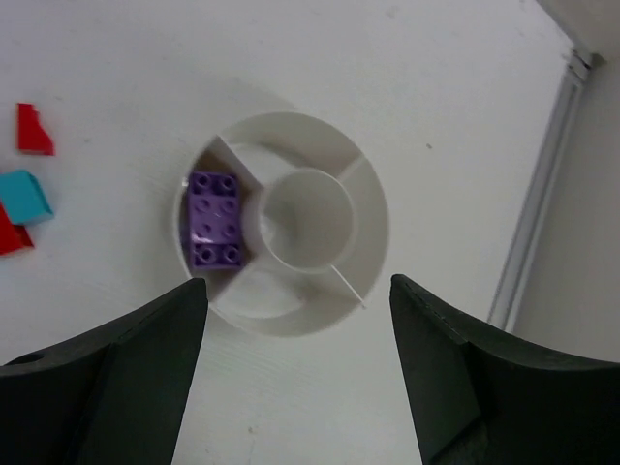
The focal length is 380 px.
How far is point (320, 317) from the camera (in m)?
0.271
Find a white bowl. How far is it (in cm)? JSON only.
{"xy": [315, 259], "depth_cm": 24.1}
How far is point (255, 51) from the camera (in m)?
0.340
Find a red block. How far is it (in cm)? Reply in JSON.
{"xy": [33, 139], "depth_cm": 25.6}
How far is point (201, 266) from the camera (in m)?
0.230
